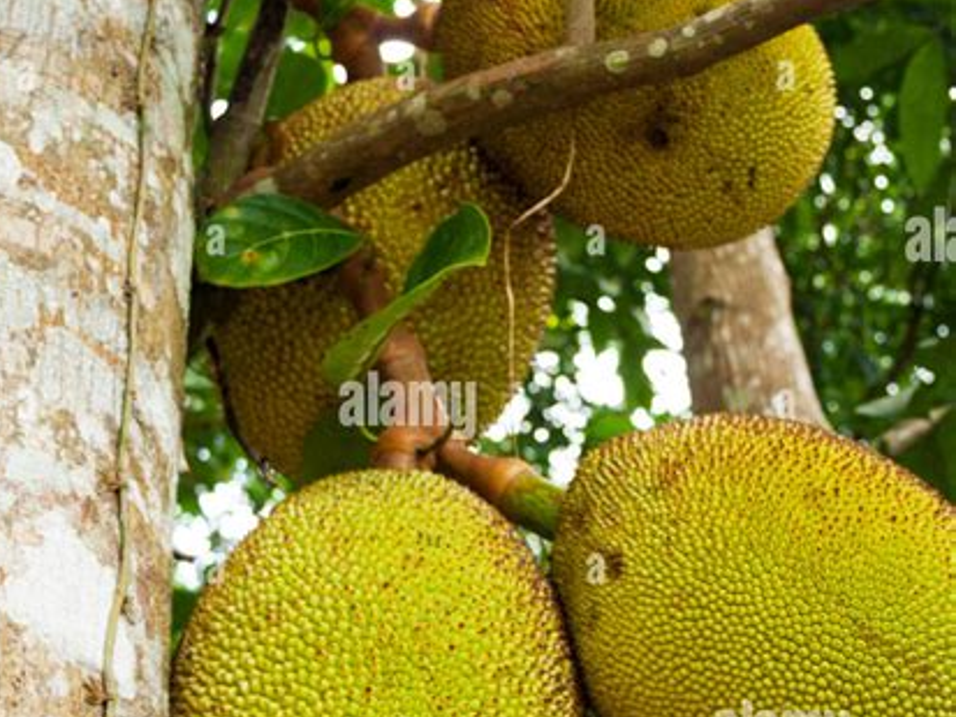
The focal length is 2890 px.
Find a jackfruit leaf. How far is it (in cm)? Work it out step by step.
Position in the image: (417, 287)
Endpoints: (327, 382), (484, 216)
Size in pixels = sqrt((484 - 327)^2 + (382 - 216)^2) = 228 px
Physical size: about 15.1 cm
Depth = focal length * physical size / size in pixels = 2890 * 15.1 / 228 = 191.4 cm
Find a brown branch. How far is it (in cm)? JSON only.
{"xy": [306, 1], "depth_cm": 221.0}
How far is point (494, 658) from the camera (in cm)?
179.6
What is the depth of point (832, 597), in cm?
183.0
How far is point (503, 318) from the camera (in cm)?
212.4
